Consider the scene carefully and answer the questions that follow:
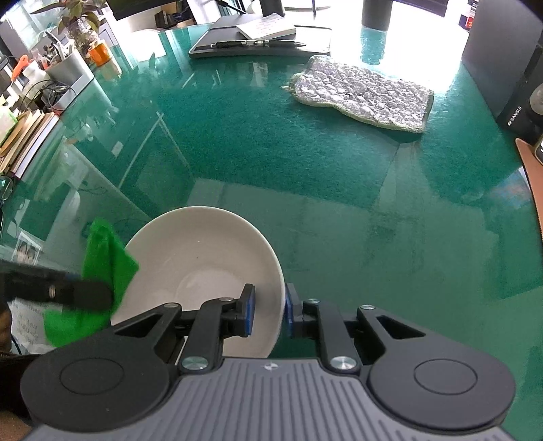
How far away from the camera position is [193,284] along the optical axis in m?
0.15

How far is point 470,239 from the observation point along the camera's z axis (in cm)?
18.0

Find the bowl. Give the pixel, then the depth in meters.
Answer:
[204,265], 0.155 meters

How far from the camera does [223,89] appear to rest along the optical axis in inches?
11.31

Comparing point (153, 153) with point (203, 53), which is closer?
point (153, 153)

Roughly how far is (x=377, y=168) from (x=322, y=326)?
0.19m

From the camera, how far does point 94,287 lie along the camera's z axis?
4.85 inches

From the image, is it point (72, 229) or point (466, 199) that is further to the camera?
point (72, 229)

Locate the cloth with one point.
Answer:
[102, 271]

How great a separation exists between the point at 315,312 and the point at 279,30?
0.41 metres

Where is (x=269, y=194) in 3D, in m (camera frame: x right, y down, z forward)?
(0.001, -0.030, 0.219)

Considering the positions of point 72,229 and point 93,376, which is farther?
point 72,229

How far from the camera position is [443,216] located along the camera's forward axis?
19.2 centimetres

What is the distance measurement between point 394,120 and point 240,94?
183 millimetres

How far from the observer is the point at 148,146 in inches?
10.37

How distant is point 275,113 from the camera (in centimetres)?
25.8

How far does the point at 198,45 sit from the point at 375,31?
325 mm

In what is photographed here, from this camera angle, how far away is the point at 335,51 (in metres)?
0.30

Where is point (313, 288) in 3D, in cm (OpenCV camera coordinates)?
(3.4, 4.4, 18.4)
